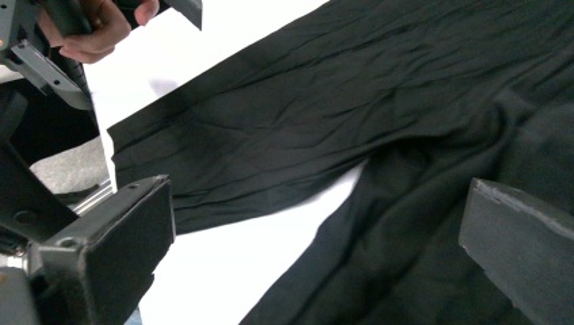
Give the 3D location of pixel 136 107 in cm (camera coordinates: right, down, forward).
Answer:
(-16.1, -5.9, 31.4)

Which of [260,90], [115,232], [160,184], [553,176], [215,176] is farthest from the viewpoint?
[260,90]

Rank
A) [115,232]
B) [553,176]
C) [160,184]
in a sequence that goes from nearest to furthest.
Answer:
[115,232], [160,184], [553,176]

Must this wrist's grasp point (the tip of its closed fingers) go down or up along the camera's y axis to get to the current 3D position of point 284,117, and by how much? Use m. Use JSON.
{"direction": "up", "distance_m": 0.044}

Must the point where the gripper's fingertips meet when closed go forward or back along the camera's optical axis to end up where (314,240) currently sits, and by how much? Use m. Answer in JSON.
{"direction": "forward", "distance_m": 0.067}

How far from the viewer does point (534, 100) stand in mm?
180

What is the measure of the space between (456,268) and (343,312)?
6.2 cm

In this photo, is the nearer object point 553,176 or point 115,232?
point 115,232

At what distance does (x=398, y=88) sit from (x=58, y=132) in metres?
1.284

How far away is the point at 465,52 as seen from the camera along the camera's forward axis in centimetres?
21.8

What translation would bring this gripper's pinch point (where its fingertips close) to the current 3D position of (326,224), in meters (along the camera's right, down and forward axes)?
(0.016, 0.032, 0.070)

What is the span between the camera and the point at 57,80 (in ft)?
0.532

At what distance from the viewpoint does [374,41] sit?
0.839ft

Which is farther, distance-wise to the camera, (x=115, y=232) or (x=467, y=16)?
(x=467, y=16)

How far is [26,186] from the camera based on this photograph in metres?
0.372

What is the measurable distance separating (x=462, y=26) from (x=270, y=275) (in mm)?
239

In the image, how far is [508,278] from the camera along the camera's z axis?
0.072 metres

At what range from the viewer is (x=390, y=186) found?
180mm

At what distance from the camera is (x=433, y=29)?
0.792 ft

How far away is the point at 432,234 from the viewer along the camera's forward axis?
0.523ft

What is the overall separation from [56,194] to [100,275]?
152.5 centimetres

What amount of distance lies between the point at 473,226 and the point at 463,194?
9.4 centimetres

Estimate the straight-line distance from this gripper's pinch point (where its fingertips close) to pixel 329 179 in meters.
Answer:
0.088

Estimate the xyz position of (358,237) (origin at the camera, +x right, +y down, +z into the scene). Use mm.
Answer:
(42, 44, 171)

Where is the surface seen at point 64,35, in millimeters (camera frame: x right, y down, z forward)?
(-177, -101, 232)

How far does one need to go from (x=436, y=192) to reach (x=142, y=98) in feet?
0.983

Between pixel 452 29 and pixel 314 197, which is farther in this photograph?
pixel 452 29
